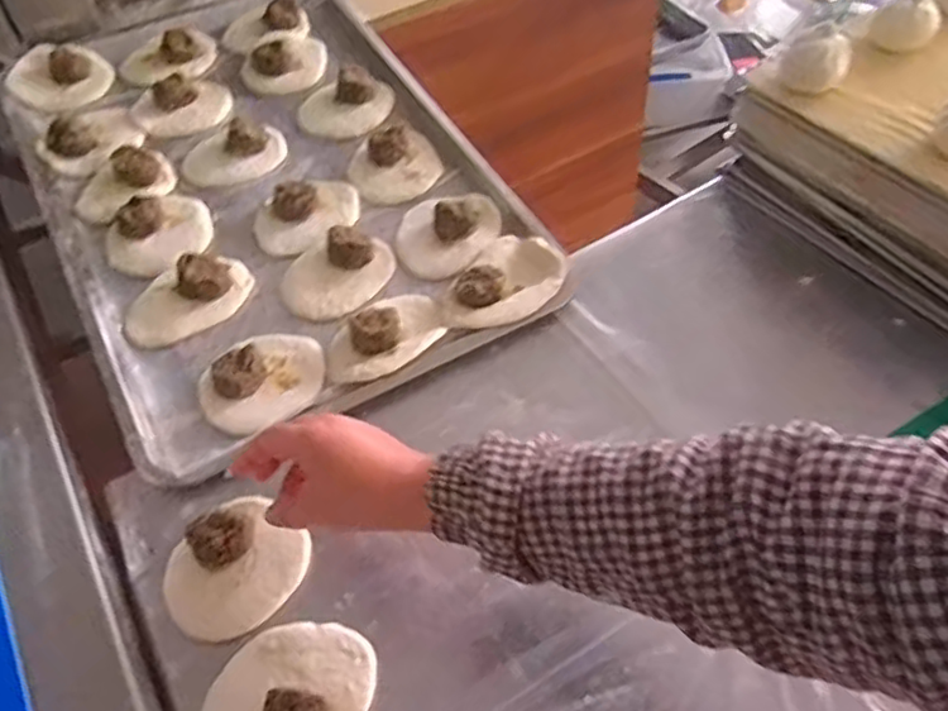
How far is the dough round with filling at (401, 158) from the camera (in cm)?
76.5
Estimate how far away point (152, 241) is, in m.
0.689
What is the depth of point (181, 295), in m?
0.652
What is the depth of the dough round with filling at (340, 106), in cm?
81.8
